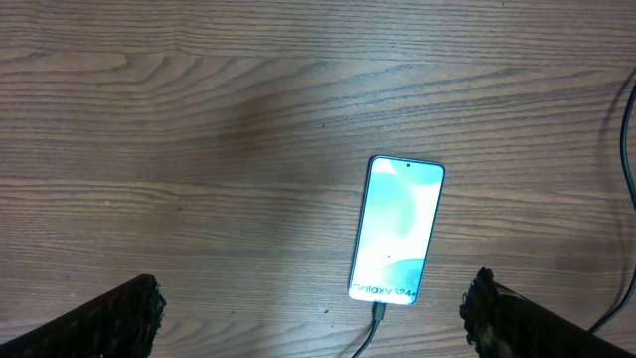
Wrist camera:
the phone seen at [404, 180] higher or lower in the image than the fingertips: higher
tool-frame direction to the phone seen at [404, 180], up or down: down
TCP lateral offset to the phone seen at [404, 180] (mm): 85 right
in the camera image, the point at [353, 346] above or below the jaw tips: below
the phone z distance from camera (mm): 319
